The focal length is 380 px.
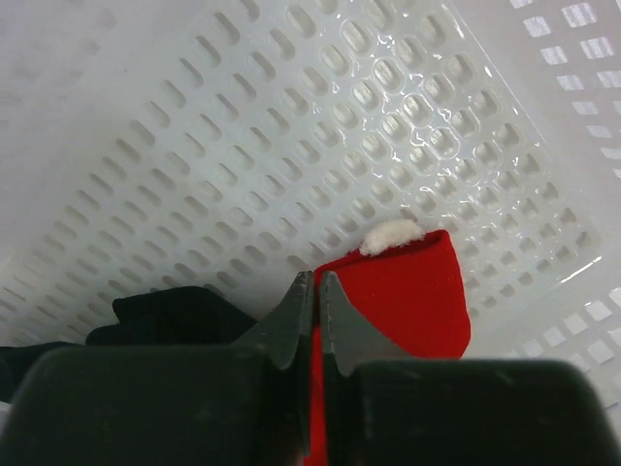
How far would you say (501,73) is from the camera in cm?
12.9

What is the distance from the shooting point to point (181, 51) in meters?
0.124

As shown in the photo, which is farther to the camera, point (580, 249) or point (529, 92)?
point (580, 249)

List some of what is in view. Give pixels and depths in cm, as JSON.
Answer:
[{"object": "basket", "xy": [417, 136], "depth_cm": 14.0}, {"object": "red sock", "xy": [417, 291], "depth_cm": 15.7}]

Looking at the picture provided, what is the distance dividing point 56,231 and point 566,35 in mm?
206

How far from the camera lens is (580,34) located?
122mm

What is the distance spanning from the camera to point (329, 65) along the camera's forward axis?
128 mm

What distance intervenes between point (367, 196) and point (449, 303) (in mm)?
58

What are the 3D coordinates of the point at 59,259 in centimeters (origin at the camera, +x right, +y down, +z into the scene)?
(-11.4, 1.2, 16.8)

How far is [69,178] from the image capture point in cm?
14.8

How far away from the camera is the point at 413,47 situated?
12.5cm

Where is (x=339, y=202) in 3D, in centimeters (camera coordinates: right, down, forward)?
(1.0, -1.3, 15.3)

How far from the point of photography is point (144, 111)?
0.134 meters

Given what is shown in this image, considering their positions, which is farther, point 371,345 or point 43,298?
point 43,298

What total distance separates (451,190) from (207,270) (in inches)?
4.33

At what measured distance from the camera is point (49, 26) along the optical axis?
0.386 feet

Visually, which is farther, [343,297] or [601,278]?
[601,278]

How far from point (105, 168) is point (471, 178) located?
5.62 inches
